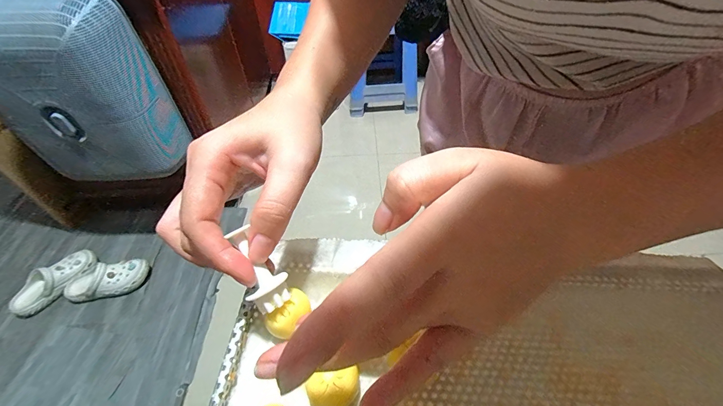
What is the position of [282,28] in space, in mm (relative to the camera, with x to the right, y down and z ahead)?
(-359, -795, 1492)

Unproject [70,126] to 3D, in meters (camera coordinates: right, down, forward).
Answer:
(-0.748, -0.196, 0.843)

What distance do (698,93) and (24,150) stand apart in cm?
165.2

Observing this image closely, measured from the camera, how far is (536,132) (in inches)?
16.04

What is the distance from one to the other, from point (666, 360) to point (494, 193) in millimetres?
160

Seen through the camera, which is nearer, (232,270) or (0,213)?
(232,270)

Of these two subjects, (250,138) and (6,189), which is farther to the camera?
(6,189)

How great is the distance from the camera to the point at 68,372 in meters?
0.946

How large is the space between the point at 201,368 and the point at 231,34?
4.713ft

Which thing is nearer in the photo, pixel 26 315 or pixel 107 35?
pixel 107 35

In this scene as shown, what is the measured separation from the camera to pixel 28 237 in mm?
1297

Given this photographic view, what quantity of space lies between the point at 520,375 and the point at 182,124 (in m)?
1.123

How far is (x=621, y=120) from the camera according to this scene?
369mm

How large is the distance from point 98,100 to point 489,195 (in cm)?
100.5

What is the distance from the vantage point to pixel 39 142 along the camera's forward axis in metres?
0.851

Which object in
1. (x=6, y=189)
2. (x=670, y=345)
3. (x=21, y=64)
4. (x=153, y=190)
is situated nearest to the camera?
(x=670, y=345)

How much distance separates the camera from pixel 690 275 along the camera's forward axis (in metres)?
0.207

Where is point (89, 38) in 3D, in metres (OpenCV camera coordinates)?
(-0.612, -0.371, 0.739)

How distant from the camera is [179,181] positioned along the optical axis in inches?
54.19

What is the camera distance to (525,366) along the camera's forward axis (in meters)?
0.186

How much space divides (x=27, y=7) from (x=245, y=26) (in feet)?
3.581

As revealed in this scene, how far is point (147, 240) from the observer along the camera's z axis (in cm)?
126.2

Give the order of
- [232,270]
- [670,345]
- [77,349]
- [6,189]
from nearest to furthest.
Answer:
[232,270], [670,345], [77,349], [6,189]
